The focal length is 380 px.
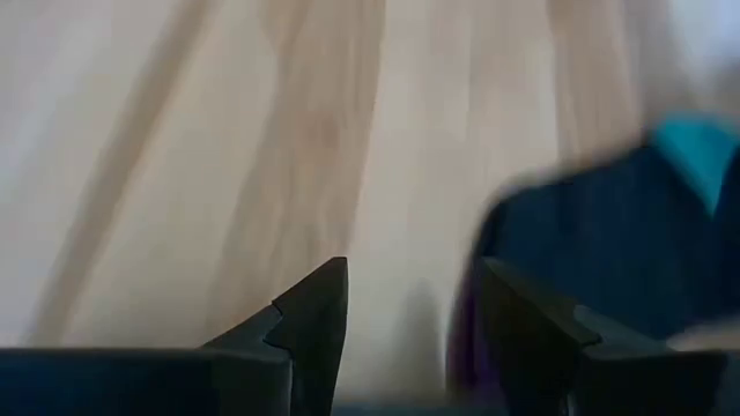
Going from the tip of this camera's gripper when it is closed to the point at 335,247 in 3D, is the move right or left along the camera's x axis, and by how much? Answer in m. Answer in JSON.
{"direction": "left", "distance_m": 0.026}

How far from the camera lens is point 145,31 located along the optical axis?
7.50 inches

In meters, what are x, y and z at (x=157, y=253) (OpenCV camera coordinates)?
(-0.084, 0.017, 0.144)

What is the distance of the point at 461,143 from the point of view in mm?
177

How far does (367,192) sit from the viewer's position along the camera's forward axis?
0.532 feet

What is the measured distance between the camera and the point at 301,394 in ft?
0.205

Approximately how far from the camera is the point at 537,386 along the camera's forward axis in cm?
7.2

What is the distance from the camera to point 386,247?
6.00 inches

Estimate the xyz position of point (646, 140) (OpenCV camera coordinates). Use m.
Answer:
(0.134, -0.034, 0.183)

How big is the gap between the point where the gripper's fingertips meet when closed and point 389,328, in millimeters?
40

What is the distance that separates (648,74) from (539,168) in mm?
100

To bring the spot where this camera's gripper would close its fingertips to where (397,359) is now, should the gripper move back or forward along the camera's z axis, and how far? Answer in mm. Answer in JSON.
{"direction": "forward", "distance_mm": 26}

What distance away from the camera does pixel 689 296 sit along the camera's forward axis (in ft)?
0.496

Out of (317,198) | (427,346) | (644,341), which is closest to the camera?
(644,341)

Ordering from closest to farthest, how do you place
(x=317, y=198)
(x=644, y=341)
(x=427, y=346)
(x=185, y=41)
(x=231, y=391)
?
(x=231, y=391) → (x=644, y=341) → (x=427, y=346) → (x=317, y=198) → (x=185, y=41)

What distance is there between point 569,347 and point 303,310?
1.85 inches

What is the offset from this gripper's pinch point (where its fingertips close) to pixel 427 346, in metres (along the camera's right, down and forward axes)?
(0.009, 0.032, 0.028)

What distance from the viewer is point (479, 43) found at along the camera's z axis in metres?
0.207

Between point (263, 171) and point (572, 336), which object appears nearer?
point (572, 336)

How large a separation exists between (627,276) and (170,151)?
20.1cm

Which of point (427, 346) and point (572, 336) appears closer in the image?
point (572, 336)

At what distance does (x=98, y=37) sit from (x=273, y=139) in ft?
0.359

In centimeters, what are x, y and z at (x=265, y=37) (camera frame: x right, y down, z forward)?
(-5.8, -9.1, 19.5)

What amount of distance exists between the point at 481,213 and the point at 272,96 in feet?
0.368

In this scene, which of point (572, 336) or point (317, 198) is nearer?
point (572, 336)

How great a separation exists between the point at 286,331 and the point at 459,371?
0.092 metres

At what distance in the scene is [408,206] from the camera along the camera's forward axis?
161 mm
